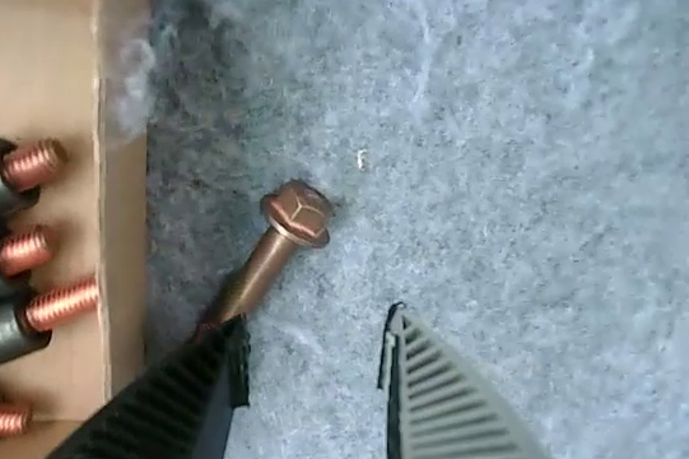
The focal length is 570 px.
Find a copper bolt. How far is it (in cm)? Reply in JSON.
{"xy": [31, 166], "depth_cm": 13.6}
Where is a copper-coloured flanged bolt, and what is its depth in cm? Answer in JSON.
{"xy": [297, 211], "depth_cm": 14.4}
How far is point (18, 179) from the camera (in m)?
0.135
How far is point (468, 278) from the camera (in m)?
0.170
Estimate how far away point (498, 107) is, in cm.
14.9
